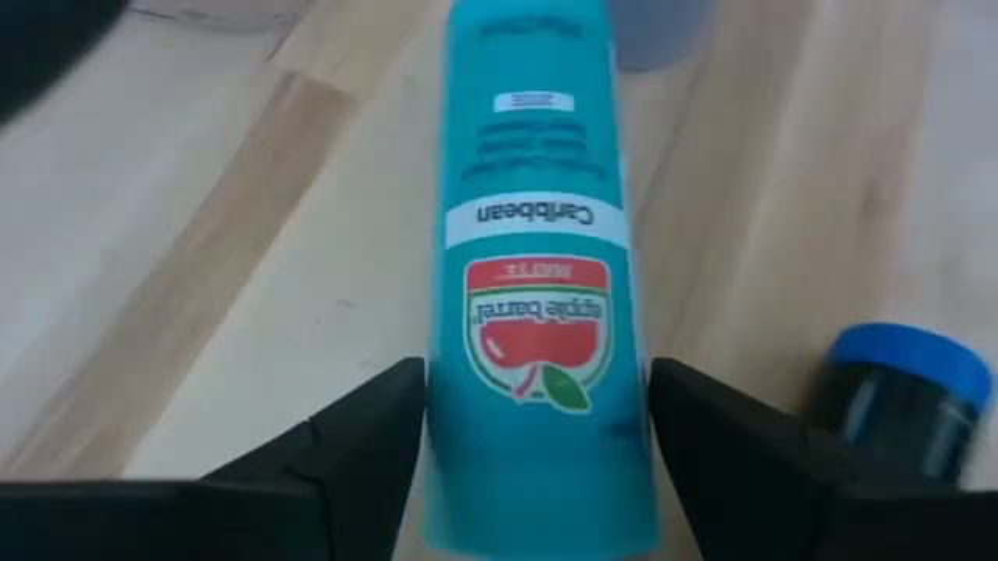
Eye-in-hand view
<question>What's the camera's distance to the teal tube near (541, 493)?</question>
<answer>Approximately 88 mm.</answer>
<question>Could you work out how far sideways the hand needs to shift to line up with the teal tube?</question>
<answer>For the teal tube: 3 mm to the left.</answer>
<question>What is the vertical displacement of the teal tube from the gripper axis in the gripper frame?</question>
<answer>9 mm down relative to the gripper axis.</answer>
